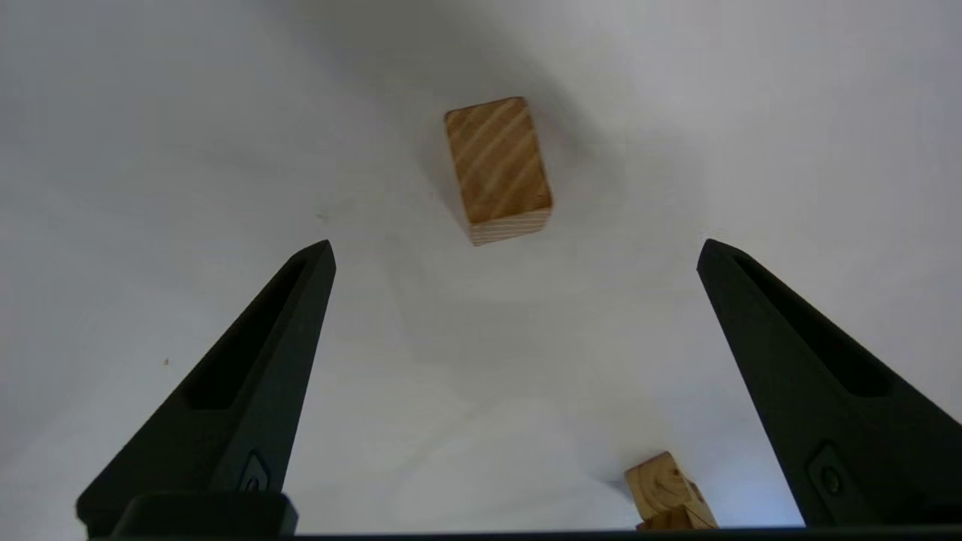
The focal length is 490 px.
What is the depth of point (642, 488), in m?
0.273
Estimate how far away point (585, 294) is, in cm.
19.5
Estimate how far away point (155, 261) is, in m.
0.155
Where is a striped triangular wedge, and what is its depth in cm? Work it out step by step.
Position in the image: (498, 169)
Opposite edges: (456, 180), (543, 159)
Size in the image = √((543 − 456)² + (180 − 159)²) = 89 px
True size ≈ 2.5 cm
Distance from the camera = focal length × true size / size in the image = 490 × 2.5 / 89 = 13.8 cm
